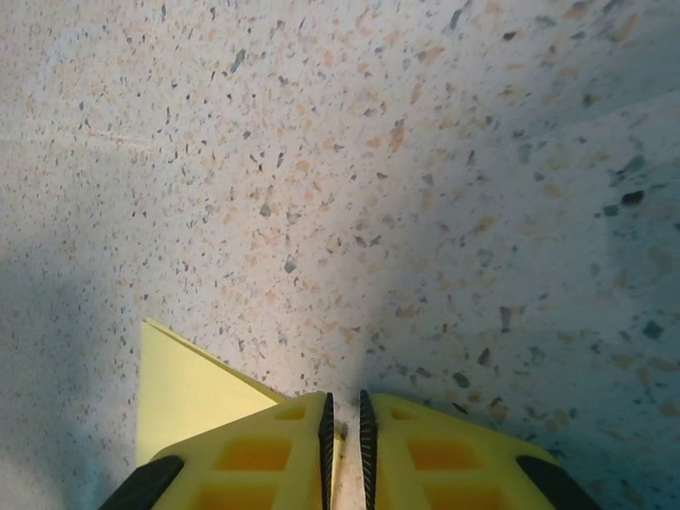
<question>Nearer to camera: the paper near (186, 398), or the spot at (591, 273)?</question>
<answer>The spot at (591, 273).</answer>
